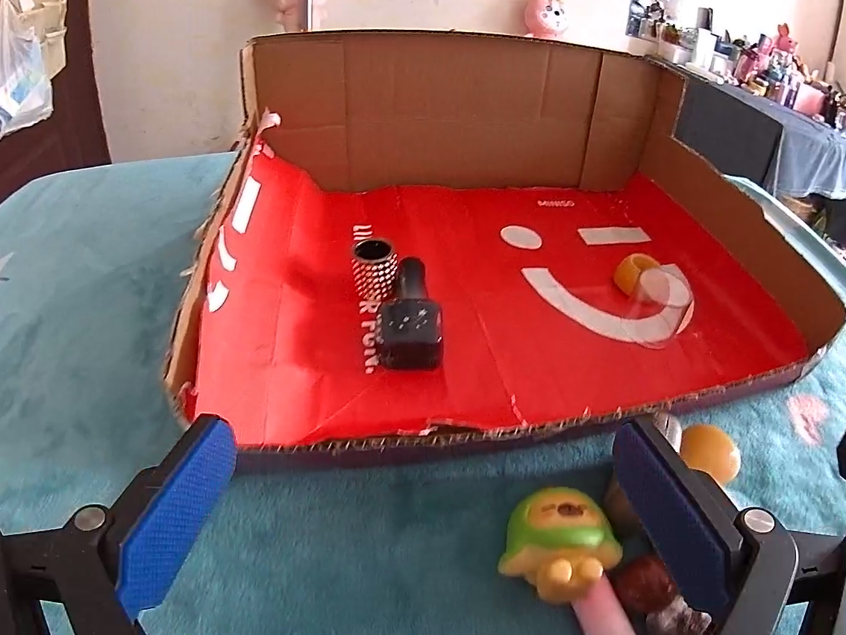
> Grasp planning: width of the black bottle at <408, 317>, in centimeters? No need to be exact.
About 3 centimeters across.
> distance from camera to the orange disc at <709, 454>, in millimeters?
It's roughly 182 millimeters from the lens.
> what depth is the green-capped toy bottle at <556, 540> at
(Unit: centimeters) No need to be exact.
14 centimeters, roughly.
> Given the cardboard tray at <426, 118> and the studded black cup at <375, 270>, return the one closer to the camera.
The studded black cup sits closer.
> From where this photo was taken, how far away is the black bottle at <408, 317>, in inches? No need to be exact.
Its depth is about 9 inches.
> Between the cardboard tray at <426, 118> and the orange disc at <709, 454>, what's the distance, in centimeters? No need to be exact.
It comes to 31 centimeters.
